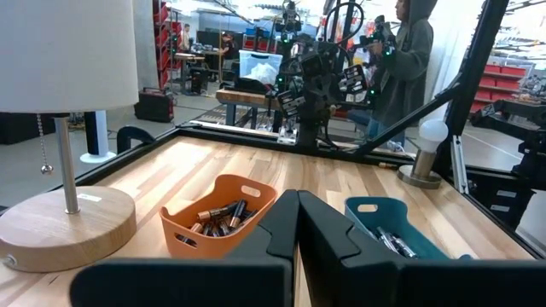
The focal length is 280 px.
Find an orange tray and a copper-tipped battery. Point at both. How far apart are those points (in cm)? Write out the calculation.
Orange tray: pixel (211, 247), depth ≈ 29.3 cm
Copper-tipped battery: pixel (241, 205), depth ≈ 41.0 cm
Difference across the image ≈ 3.0 cm
Depth difference = 41.0 − 29.3 = 11.7 cm
Total distance = √(difference across the image² + depth difference²) = √(3.0² + 11.7²) = 12.1 cm
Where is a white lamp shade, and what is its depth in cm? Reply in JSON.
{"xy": [69, 58], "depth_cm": 23.4}
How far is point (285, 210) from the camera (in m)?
0.09
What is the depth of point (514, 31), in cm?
432.8
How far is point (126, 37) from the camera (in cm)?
28.1
